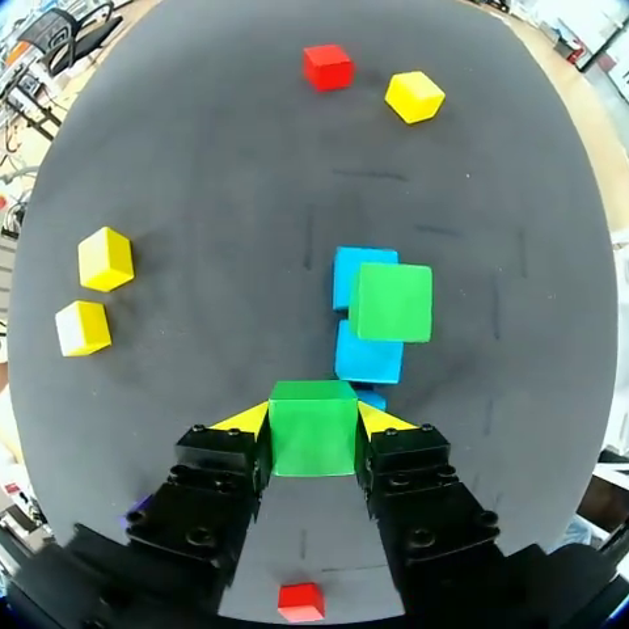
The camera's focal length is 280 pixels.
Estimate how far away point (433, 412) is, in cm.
16.0
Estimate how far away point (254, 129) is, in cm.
17.1
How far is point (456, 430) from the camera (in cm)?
15.9
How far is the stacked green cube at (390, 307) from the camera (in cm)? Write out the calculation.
Actual size ≈ 3.0 cm
Edge pixels: (389, 340), (393, 263)
Apparent size = √((393 − 389)² + (340 − 263)²) = 77 px
Distance from the camera = focal length × actual size ÷ apparent size = 280 × 3.0 ÷ 77 = 10.9 cm
